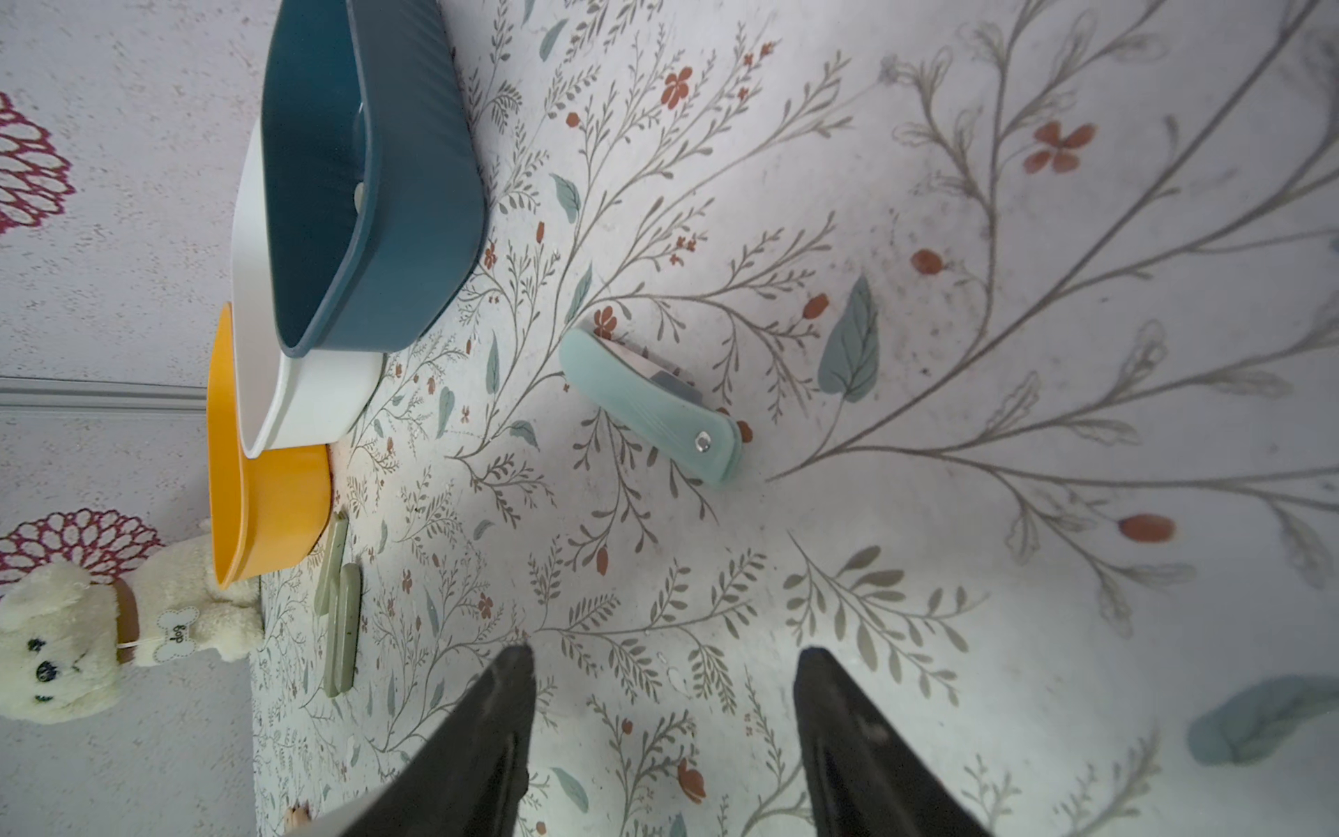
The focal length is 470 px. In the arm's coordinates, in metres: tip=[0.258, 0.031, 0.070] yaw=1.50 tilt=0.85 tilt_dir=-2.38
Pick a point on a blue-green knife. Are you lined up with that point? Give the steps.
Blue-green knife: pixel (639, 393)
Spot straight below the gripper: (801, 599)
Offset right in the picture ≈ -0.061 m
Offset up in the picture ≈ 0.062 m
Picture right, in the arm's axes = (cos(yaw), sin(yaw)) = (cos(1.50), sin(1.50)) = (0.071, 0.997)
Picture up, in the arm's axes = (-sin(yaw), cos(yaw)) = (-0.997, 0.071)
Move = offset right · picture right + offset up · picture up = -0.061 · (0.071, 0.997) + 0.062 · (-0.997, 0.071) = (-0.066, -0.056) m
Goal = tip + move = (0.258, 0.031) + (-0.066, -0.056) = (0.192, -0.025) m
Distance to move = √((-0.066)² + (-0.056)²) = 0.087 m
Lined up (within 0.02 m)? 0.087 ≥ 0.02, so no
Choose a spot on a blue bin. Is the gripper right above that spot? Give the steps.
Blue bin: pixel (388, 257)
Spot straight below the gripper: (801, 599)
Offset right in the picture ≈ -0.190 m
Offset up in the picture ≈ 0.130 m
Picture right, in the arm's axes = (cos(yaw), sin(yaw)) = (cos(1.50), sin(1.50)) = (0.071, 0.997)
Picture up, in the arm's axes = (-sin(yaw), cos(yaw)) = (-0.997, 0.071)
Move = offset right · picture right + offset up · picture up = -0.190 · (0.071, 0.997) + 0.130 · (-0.997, 0.071) = (-0.143, -0.180) m
Goal = tip + move = (0.258, 0.031) + (-0.143, -0.180) = (0.115, -0.149) m
Distance to move = √((-0.143)² + (-0.180)²) = 0.230 m
Lined up (within 0.02 m)? 0.230 ≥ 0.02, so no
